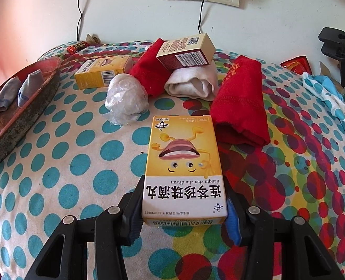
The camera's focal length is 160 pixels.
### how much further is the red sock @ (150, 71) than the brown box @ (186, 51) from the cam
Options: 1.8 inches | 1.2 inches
1.2 inches

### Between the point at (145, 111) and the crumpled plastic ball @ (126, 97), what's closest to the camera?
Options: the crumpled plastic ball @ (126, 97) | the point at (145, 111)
the crumpled plastic ball @ (126, 97)

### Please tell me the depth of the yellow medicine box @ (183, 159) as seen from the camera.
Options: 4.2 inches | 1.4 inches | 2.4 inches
4.2 inches

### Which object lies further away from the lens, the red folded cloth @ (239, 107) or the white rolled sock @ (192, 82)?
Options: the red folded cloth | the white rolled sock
the white rolled sock

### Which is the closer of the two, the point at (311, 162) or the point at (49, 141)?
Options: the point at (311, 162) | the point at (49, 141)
the point at (311, 162)

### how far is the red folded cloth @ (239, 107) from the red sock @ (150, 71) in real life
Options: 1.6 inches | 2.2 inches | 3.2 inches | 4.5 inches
4.5 inches

